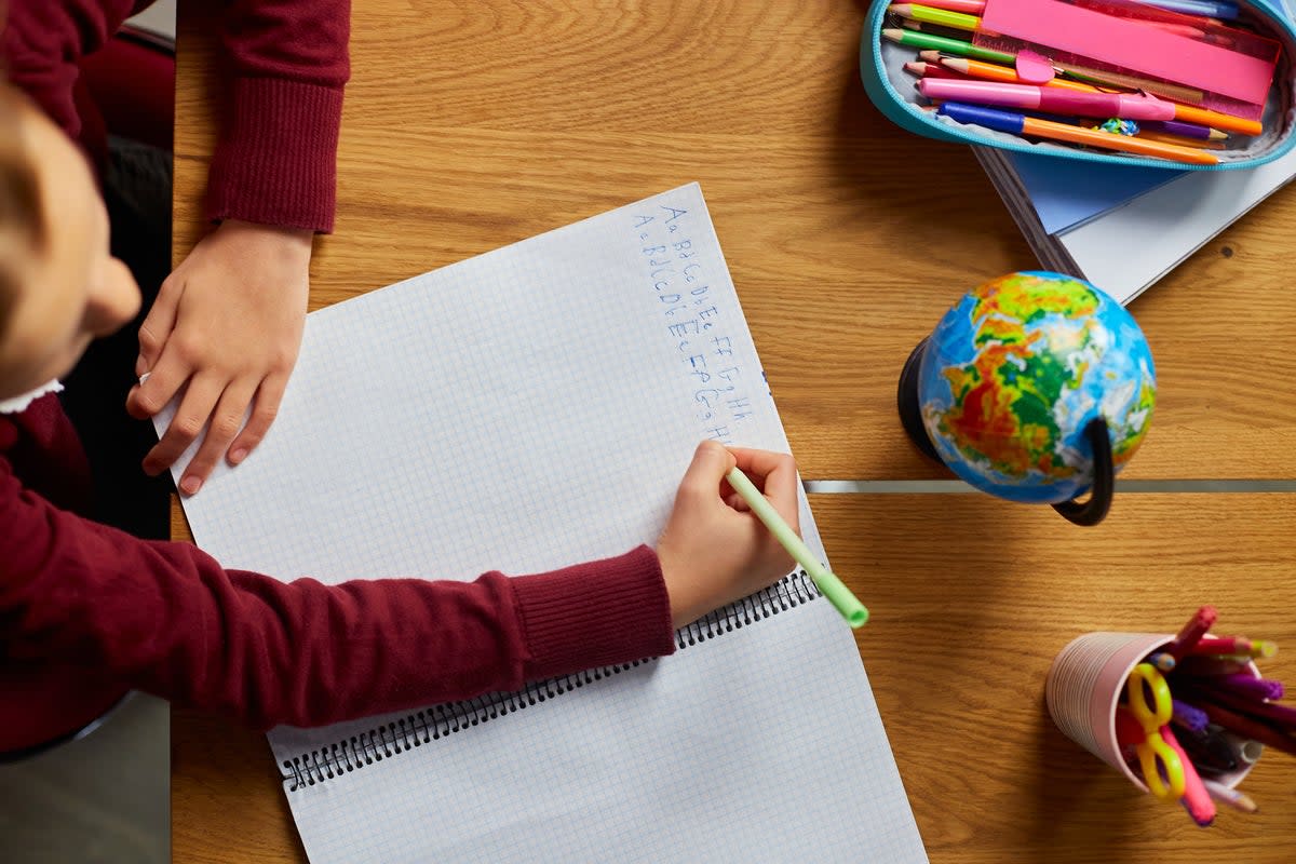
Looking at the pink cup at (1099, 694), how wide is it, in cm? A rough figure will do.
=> 7 cm
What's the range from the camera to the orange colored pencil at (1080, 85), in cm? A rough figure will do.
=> Around 70 cm.
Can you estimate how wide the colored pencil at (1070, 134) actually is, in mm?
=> 8 mm or so.
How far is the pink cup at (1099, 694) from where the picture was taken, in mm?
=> Approximately 653 mm.
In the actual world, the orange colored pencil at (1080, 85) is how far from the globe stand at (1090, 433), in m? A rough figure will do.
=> My estimate is 0.19 m.
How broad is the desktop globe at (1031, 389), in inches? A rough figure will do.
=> About 4 in.
